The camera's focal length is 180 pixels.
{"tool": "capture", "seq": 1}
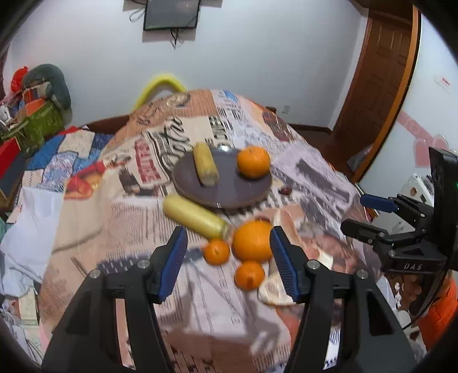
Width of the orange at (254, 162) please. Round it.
Approximately 3 inches.
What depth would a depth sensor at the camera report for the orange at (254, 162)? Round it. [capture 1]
Its depth is about 13 inches.
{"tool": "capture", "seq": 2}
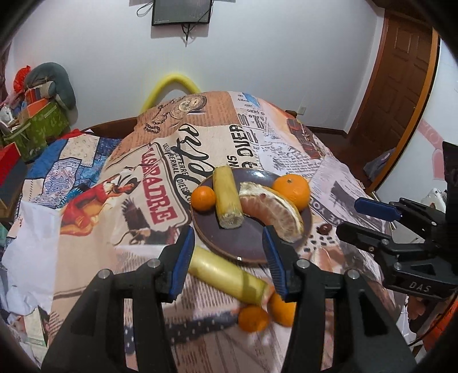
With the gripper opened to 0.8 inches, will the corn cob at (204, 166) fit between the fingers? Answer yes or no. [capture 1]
no
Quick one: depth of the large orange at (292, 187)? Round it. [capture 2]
About 10 inches from the camera.
